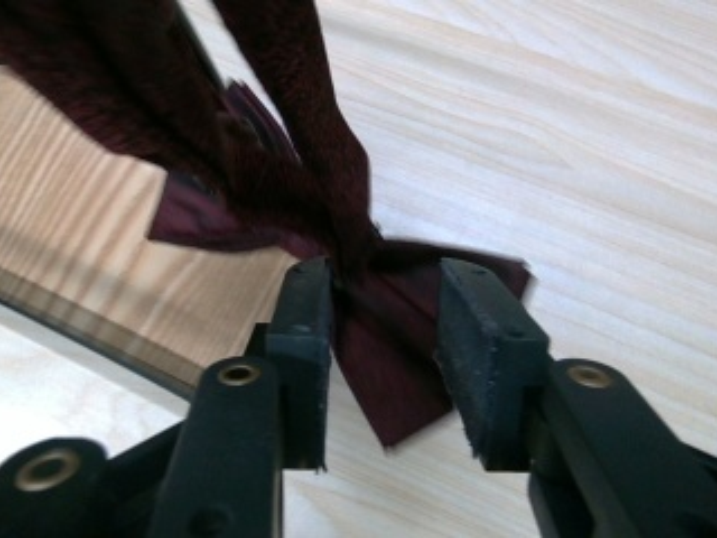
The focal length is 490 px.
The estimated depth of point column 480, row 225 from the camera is 8.4 in.
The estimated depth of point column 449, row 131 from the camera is 8.9 in.
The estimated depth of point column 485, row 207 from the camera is 8.5 in.
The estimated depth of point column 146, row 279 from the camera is 8.1 in.
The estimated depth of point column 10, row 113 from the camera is 8.9 in.
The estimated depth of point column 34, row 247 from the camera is 8.3 in.
